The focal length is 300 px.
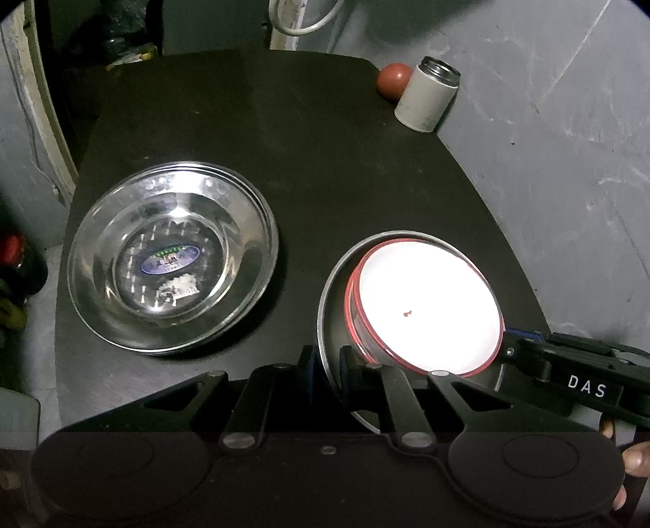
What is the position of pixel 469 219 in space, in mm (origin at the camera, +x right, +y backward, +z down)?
(165, -328, -69)

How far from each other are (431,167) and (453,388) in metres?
0.338

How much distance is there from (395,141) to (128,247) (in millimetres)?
331

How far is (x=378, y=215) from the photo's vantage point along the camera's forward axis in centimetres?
29.0

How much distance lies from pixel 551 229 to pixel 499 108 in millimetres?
163

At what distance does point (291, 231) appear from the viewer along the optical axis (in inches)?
10.10

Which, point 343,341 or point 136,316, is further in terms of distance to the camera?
point 136,316

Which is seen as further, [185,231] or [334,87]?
[334,87]

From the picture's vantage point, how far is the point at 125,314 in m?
0.173

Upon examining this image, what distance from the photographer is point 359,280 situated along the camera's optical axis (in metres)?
0.146

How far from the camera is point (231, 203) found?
0.226 m

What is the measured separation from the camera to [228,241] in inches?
8.67

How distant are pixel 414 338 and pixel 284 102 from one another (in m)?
0.350

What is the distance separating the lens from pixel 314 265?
9.69 inches

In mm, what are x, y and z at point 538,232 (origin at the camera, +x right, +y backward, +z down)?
(243, -291, -52)

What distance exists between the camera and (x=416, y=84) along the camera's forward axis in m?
0.339

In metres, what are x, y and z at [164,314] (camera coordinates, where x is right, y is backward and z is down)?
(-0.114, -0.187, 0.025)

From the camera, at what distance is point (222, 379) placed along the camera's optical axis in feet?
0.284

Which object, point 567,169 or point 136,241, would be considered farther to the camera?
point 567,169

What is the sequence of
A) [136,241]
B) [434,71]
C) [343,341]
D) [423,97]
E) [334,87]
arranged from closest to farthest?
[343,341]
[136,241]
[434,71]
[423,97]
[334,87]

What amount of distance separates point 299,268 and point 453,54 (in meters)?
0.386

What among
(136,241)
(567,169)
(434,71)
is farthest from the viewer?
(434,71)

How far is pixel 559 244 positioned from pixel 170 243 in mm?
383
